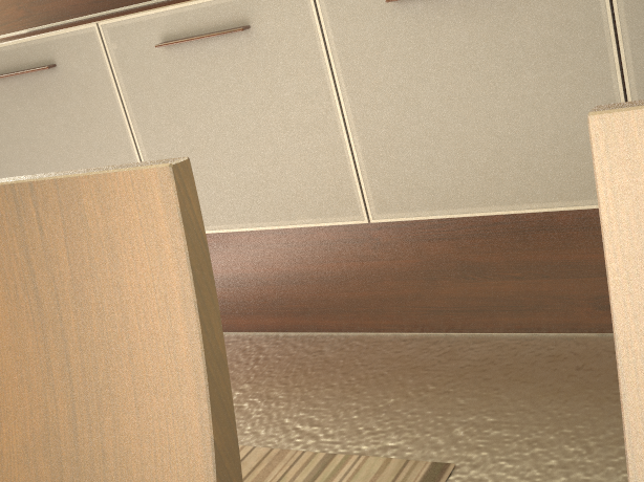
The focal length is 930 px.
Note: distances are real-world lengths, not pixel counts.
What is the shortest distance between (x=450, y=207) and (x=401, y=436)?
54 centimetres

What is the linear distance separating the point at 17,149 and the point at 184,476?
2230 mm

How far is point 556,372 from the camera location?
222 centimetres

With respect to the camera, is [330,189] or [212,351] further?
[330,189]

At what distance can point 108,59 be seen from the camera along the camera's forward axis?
7.60ft

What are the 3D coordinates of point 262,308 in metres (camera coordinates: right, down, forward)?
(-0.18, 0.21, 2.86)

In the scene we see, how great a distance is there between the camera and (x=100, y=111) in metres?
2.39

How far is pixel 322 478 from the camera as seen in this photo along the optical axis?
2.05 metres

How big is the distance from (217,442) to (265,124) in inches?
66.1

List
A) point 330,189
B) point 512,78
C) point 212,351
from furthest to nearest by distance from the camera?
point 330,189
point 512,78
point 212,351

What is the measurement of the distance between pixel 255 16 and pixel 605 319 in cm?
114

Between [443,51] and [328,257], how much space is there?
93 cm

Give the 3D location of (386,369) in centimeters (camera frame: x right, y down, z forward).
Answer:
(17, 34, 247)

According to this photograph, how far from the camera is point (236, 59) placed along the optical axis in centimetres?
213

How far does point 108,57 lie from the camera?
7.60 ft

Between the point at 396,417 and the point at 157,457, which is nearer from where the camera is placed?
the point at 157,457

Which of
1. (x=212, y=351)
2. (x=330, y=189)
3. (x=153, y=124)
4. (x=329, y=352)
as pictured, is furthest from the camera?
(x=329, y=352)

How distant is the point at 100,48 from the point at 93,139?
0.25 meters

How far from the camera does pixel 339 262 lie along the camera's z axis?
8.70 ft

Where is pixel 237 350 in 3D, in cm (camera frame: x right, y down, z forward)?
(-25, 33, 283)

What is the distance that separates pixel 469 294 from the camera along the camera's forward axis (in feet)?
8.15

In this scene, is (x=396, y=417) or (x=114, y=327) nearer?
(x=114, y=327)

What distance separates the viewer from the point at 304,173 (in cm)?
216
